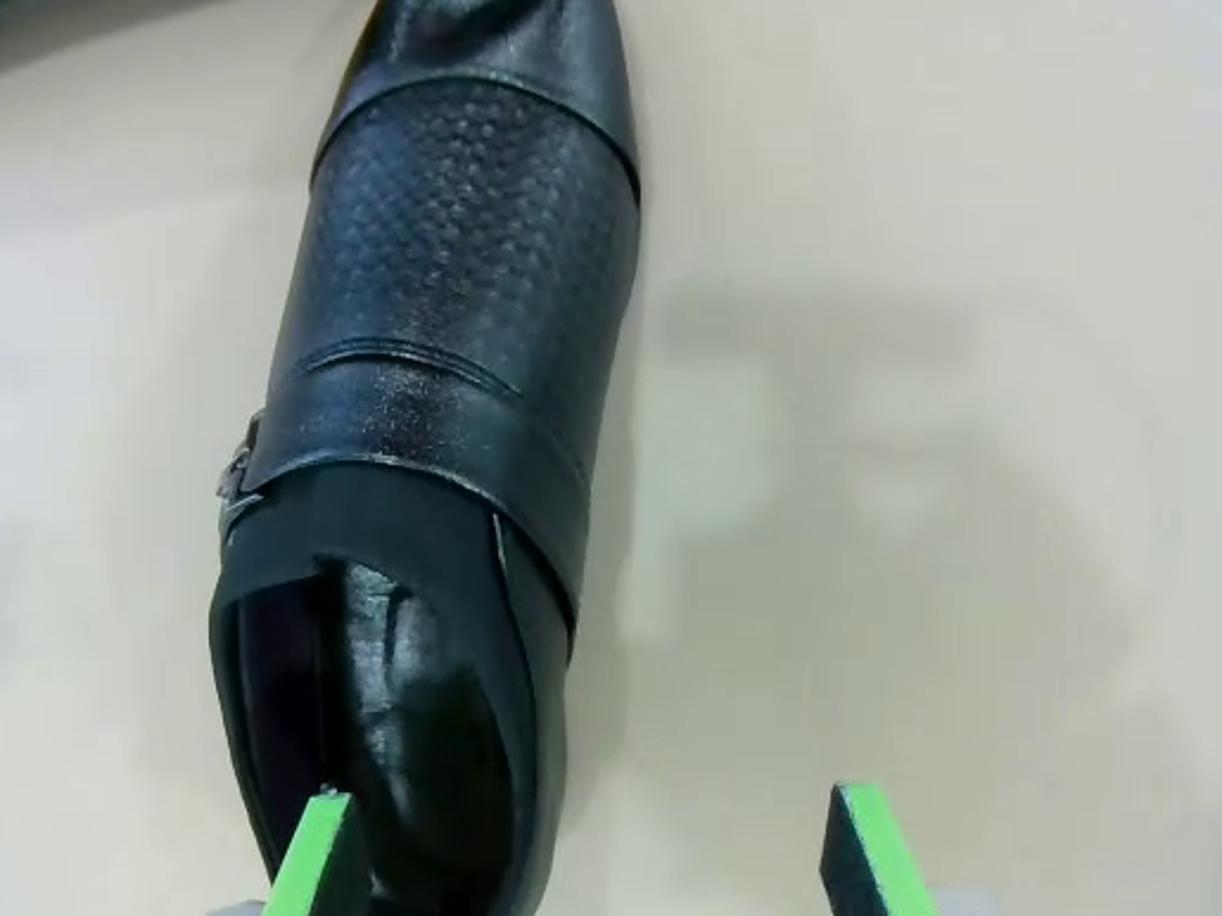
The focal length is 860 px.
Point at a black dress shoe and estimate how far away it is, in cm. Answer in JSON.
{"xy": [406, 520], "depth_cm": 14.3}
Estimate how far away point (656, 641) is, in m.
0.24
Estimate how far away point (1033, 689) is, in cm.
22.1
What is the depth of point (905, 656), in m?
0.23
